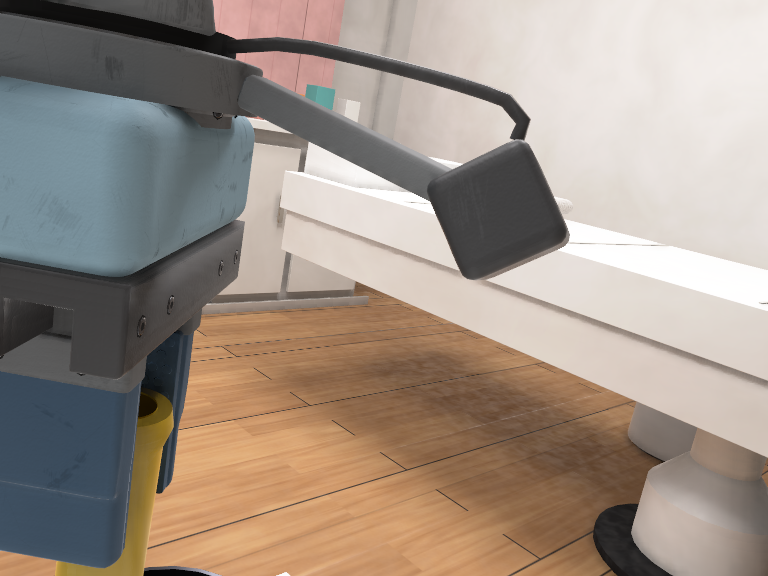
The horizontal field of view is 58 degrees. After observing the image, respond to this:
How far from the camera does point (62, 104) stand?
0.13m

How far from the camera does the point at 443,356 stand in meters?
3.44

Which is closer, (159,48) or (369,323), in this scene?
(159,48)

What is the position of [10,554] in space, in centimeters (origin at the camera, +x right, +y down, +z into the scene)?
(-82.0, 58.5, 152.0)

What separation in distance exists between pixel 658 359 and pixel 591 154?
211.6 cm

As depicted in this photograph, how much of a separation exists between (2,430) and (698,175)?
11.065 ft

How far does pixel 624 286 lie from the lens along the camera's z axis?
5.396 ft

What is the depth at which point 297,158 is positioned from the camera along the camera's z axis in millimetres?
3521

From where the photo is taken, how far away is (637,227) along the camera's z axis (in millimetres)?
3344

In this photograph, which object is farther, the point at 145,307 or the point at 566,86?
the point at 566,86

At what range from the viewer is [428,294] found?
2.13 metres

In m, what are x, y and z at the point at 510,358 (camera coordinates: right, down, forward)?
(0.660, 0.368, 3.615)

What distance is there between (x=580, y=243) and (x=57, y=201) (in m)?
1.94

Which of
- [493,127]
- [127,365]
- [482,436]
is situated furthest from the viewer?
[493,127]

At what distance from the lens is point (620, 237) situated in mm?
2392

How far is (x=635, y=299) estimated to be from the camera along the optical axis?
5.334 ft

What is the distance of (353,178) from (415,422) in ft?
3.06

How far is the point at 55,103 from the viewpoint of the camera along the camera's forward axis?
0.415ft

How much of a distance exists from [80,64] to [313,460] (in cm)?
212.8

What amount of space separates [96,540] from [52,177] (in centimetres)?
9.4

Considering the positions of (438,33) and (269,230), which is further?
(438,33)

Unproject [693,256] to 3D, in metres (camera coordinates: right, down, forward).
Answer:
(0.986, -0.100, 2.207)

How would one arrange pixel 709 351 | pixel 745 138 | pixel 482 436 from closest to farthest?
pixel 709 351 < pixel 482 436 < pixel 745 138
